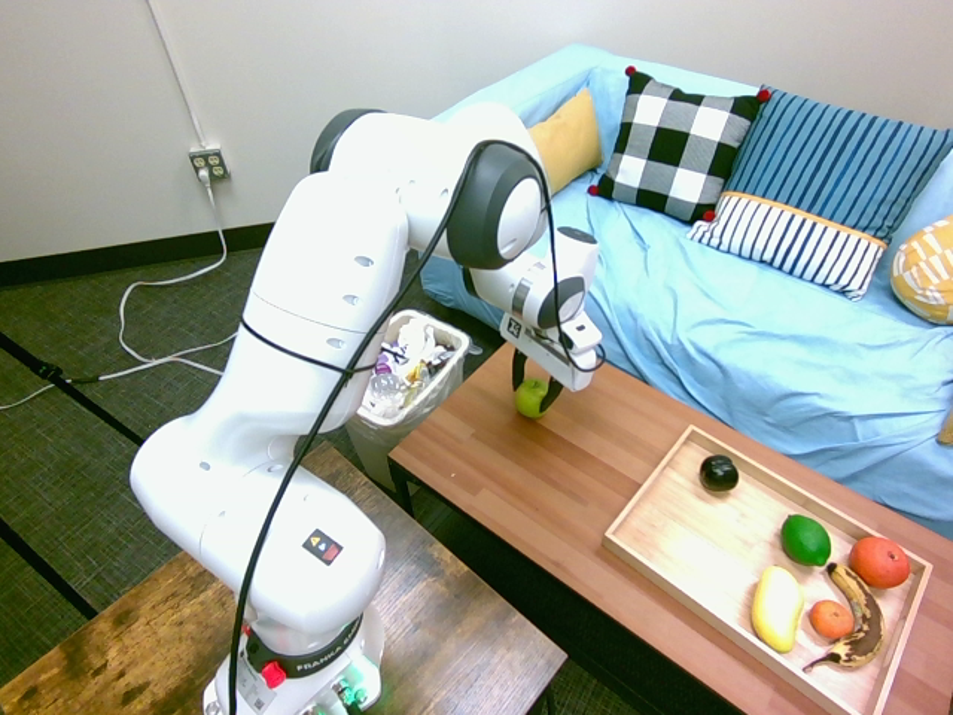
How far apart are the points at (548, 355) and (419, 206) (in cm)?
57.8
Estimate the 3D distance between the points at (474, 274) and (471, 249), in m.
0.409
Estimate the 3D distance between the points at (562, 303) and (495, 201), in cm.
41.3
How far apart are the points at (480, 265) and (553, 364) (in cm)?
54.7
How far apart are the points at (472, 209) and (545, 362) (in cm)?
59.7
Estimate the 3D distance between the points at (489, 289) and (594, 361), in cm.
23.0
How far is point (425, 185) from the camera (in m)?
0.483
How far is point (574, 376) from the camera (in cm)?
99.0
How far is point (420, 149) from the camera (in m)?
0.489
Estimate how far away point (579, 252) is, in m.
0.893
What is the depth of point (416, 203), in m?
0.489
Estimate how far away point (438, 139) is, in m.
0.494
